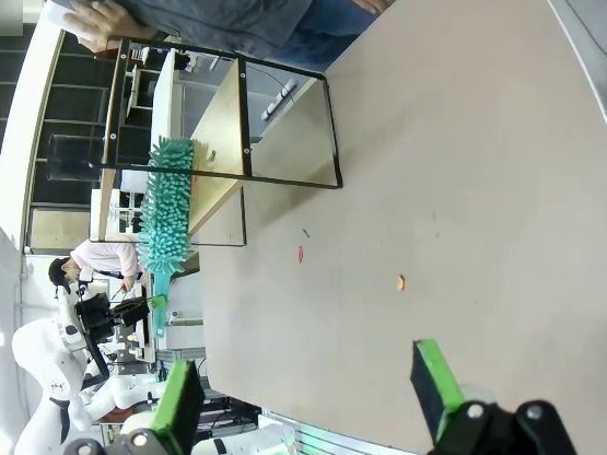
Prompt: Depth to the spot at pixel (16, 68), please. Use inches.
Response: Somewhere near 189.1 inches.

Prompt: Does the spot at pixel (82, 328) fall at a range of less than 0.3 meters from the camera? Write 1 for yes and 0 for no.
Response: 0

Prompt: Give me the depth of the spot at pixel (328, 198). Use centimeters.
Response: 62.8 centimeters or so.

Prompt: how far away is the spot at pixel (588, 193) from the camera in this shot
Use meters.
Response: 0.275 meters, roughly.

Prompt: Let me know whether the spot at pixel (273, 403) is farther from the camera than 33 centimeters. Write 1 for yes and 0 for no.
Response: 1

